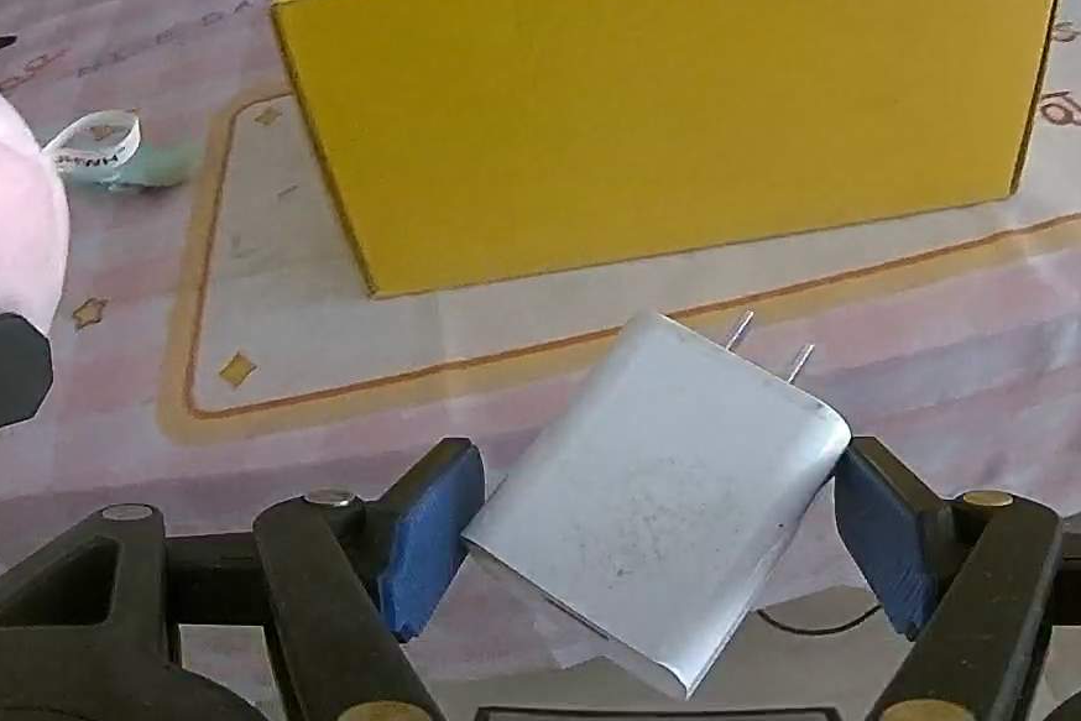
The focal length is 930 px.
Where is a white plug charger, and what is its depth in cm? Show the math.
Pixel: (662, 502)
Opposite edges: (558, 418), (773, 570)
Size in pixels = sqrt((773 - 558)^2 + (570 - 418)^2) = 263 px
True size: about 3.7 cm
Depth = focal length * true size / size in pixels = 930 * 3.7 / 263 = 13.1 cm
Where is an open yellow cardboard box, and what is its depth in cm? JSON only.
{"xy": [674, 121], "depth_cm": 28.0}
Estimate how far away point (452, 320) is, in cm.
30.3
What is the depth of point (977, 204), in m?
0.329
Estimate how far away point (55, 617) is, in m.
0.069
